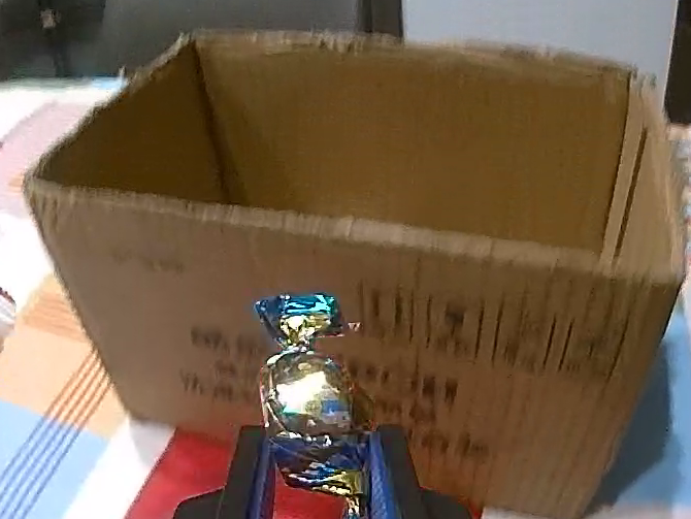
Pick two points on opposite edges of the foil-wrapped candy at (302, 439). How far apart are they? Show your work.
Actual span ≈ 1.9 cm
Edges: (266, 444), (369, 432)
Apparent span = √((369 - 266)² + (444 - 432)²) = 104 px
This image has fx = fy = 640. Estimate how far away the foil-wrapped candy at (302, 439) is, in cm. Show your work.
Distance from the camera = focal length × actual span / apparent span = 640 × 1.9 / 104 = 11.7 cm
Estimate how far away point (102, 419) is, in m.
0.326
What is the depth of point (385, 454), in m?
0.108
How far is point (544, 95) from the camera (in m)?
0.276
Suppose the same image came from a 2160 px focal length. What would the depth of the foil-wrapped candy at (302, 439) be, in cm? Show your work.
Distance from the camera = focal length × actual span / apparent span = 2160 × 1.9 / 104 = 39.5 cm
